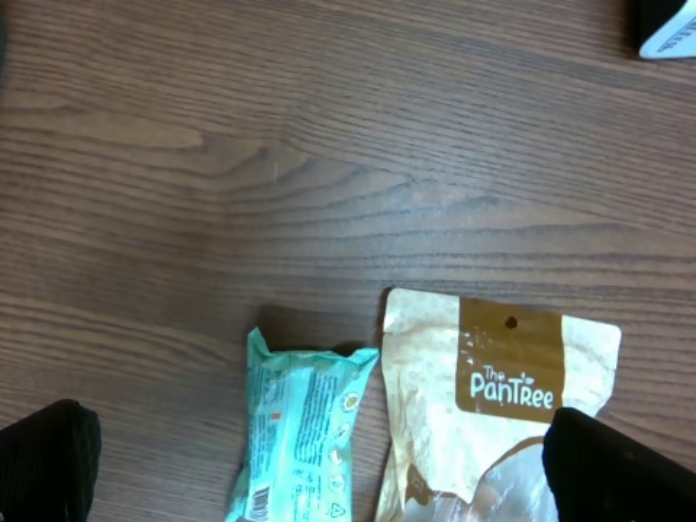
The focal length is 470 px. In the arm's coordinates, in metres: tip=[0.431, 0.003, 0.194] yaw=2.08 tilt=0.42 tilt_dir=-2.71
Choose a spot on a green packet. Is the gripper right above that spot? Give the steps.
Green packet: pixel (305, 384)
Where the gripper would land: (305, 303)
Offset right in the image ~ 0.000 m
Offset up in the image ~ -0.043 m
Image right, in the arm's axes = (cos(yaw), sin(yaw)) = (cos(2.08), sin(2.08)) = (-0.487, 0.873)
Image up, in the arm's axes = (-sin(yaw), cos(yaw)) = (-0.873, -0.487)
Move = offset right * image right + offset up * image up = 0.000 * (-0.487, 0.873) + (-0.043) * (-0.873, -0.487) = (0.038, 0.021) m
Goal = tip + move = (0.431, 0.003) + (0.038, 0.021) = (0.469, 0.024) m
Length of the move = sqrt(0.038**2 + 0.021**2) = 0.043 m
Lined up (within 0.02 m)? 0.043 >= 0.02, so no
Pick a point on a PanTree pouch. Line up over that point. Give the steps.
PanTree pouch: pixel (487, 363)
Where the gripper would land: (305, 303)
Offset right in the image ~ 0.107 m
Offset up in the image ~ -0.031 m
Image right, in the arm's axes = (cos(yaw), sin(yaw)) = (cos(2.08), sin(2.08)) = (-0.487, 0.873)
Image up, in the arm's axes = (-sin(yaw), cos(yaw)) = (-0.873, -0.487)
Move = offset right * image right + offset up * image up = 0.107 * (-0.487, 0.873) + (-0.031) * (-0.873, -0.487) = (-0.025, 0.109) m
Goal = tip + move = (0.431, 0.003) + (-0.025, 0.109) = (0.406, 0.112) m
Length of the move = sqrt((-0.025)**2 + 0.109**2) = 0.112 m
Lined up before moving (within 0.02 m)? 0.112 >= 0.02, so no
